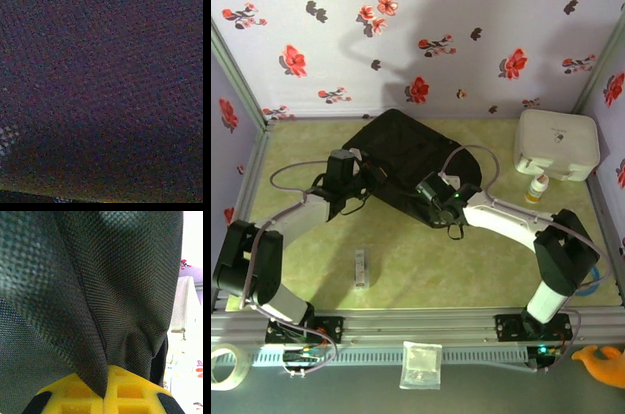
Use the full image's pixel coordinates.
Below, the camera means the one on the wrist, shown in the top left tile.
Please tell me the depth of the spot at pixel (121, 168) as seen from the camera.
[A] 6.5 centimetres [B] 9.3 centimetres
A
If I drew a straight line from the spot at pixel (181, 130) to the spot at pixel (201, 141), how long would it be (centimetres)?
0.5 centimetres
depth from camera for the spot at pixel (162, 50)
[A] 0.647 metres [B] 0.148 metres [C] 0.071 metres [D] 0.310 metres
C
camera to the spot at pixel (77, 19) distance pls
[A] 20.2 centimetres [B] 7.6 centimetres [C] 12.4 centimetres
B
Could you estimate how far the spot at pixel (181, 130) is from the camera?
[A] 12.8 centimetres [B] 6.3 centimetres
B
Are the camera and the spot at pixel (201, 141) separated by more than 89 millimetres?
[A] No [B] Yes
A
